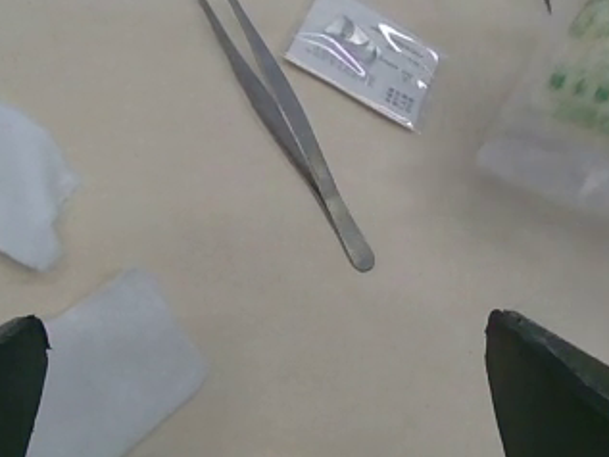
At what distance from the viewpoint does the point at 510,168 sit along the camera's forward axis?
0.333m

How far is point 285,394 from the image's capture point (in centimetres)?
25.8

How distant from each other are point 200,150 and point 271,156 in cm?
2.8

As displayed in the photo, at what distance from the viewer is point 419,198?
31.1cm

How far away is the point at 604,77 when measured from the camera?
0.871ft

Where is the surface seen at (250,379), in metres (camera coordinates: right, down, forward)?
(-0.018, 0.051, 0.256)

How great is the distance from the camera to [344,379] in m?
0.268

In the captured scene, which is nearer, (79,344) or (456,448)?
(79,344)

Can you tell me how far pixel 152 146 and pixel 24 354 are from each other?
152 millimetres

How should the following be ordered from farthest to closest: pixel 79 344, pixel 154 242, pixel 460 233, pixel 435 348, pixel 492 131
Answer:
pixel 492 131 > pixel 460 233 > pixel 435 348 > pixel 154 242 > pixel 79 344

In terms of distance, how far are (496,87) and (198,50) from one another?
14.4 cm

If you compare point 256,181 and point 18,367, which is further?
point 256,181

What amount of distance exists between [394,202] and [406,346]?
0.196 feet

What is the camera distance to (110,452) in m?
0.231

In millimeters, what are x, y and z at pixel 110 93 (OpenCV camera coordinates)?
(-73, -51, 280)

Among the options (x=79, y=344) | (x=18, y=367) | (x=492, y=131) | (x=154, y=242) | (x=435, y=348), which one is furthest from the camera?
(x=492, y=131)

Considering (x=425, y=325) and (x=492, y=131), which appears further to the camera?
(x=492, y=131)

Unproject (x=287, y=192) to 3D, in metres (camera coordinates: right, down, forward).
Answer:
(-0.007, -0.014, 0.290)

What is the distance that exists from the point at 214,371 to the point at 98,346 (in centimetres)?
3.9

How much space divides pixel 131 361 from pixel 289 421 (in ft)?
0.185

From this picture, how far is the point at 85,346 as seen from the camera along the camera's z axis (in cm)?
24.0

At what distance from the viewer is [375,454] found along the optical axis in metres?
0.261

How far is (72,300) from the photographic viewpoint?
0.246 metres
